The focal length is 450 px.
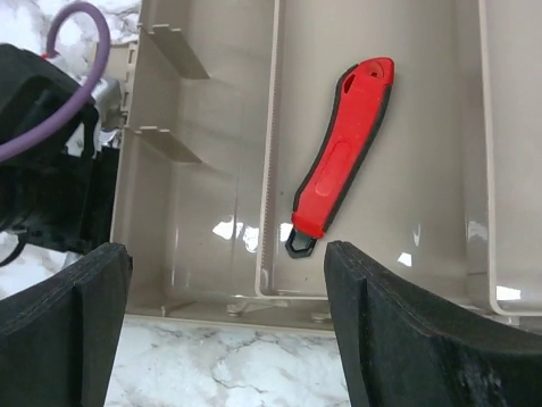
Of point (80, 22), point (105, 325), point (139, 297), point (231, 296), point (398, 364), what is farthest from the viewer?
point (80, 22)

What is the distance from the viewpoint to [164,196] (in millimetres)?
464

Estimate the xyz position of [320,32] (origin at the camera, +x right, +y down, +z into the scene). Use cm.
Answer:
(4.0, -13.8, 35.8)

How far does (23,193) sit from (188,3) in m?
0.33

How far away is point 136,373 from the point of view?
0.46m

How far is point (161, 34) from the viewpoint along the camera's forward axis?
1.377ft

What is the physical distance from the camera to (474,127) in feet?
0.88

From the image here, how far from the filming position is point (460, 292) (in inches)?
12.02

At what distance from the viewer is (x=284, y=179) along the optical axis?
336mm

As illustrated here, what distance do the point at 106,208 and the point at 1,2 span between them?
0.39 m

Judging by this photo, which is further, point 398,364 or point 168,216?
point 168,216

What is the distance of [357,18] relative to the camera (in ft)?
1.17

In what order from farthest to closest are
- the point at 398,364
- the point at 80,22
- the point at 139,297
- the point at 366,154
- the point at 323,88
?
the point at 80,22, the point at 139,297, the point at 323,88, the point at 366,154, the point at 398,364

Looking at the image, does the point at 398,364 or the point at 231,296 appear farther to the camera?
the point at 231,296

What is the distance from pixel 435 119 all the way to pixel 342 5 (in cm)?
12.1

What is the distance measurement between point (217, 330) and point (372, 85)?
0.923 feet

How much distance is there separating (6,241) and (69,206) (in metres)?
0.20

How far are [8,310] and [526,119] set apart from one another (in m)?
0.28

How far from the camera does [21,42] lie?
554mm

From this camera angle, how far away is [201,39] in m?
0.52

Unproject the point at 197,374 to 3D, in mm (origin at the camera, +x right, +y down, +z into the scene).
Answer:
(-75, 173, 449)

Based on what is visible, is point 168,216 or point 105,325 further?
point 168,216

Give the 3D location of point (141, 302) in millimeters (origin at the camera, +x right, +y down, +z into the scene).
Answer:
(-117, 90, 399)
